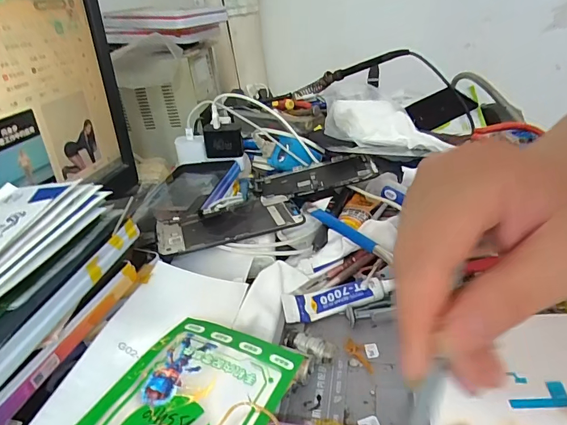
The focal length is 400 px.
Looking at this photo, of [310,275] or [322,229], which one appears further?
[322,229]

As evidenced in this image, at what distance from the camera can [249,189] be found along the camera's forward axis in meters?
0.494

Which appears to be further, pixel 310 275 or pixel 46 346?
pixel 310 275

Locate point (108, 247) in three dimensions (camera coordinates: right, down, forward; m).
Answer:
(-0.127, 0.025, 0.290)

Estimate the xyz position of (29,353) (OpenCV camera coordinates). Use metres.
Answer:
(-0.146, 0.081, 0.230)

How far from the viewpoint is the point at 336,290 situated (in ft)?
1.121

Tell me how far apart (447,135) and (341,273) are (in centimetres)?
33.4

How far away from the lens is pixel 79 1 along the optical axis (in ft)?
1.267

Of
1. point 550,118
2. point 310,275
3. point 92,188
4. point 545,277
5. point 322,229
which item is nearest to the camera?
point 545,277

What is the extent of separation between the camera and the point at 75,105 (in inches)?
15.76

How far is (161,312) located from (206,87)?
44.6cm

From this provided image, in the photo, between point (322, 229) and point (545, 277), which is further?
point (322, 229)

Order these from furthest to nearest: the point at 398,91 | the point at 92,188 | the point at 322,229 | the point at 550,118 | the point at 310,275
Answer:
1. the point at 550,118
2. the point at 398,91
3. the point at 322,229
4. the point at 310,275
5. the point at 92,188

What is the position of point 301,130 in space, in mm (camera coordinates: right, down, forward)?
(30, -136, 668)

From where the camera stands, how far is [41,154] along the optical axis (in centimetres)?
36.7

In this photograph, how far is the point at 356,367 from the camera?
0.954ft

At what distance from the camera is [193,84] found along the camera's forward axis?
24.05 inches

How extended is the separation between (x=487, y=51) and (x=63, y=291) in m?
0.967

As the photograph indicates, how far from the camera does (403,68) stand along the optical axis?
28.02 inches

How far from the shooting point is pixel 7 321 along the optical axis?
22.4 cm

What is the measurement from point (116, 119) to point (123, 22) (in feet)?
0.792

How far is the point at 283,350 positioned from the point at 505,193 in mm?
181

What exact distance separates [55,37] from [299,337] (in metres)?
0.346
